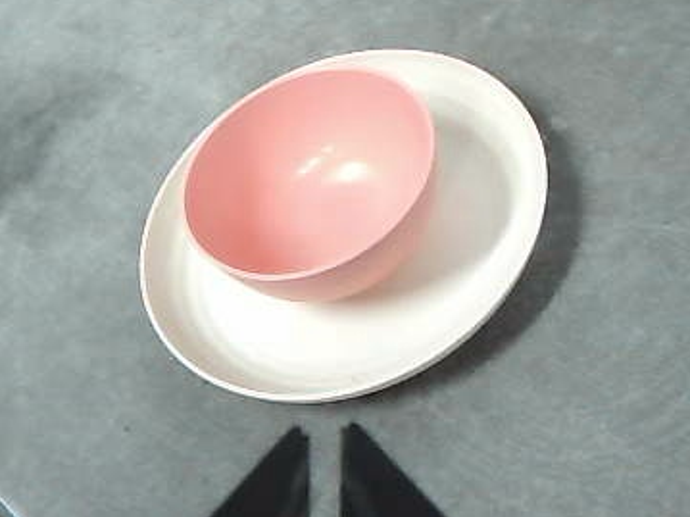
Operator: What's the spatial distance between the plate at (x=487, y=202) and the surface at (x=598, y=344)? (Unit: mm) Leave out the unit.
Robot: 86
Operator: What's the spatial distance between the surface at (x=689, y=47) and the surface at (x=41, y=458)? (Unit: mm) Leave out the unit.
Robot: 369
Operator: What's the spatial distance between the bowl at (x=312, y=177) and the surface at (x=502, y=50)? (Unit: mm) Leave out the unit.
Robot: 125
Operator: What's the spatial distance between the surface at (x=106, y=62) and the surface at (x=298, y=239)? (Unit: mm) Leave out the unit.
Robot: 237
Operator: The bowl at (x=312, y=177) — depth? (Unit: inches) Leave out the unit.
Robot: 17
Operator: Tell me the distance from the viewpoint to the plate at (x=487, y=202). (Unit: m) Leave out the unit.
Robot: 0.40
